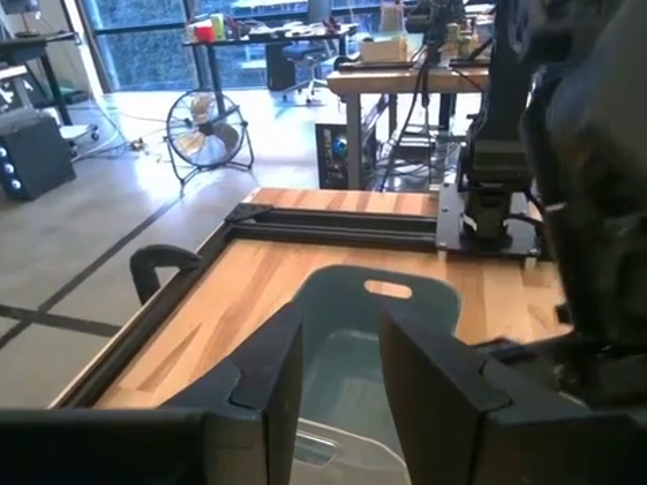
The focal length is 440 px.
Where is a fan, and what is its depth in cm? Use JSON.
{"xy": [206, 125], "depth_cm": 335.3}
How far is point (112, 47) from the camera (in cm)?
481.9
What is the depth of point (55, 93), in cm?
413.4
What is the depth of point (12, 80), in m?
3.426
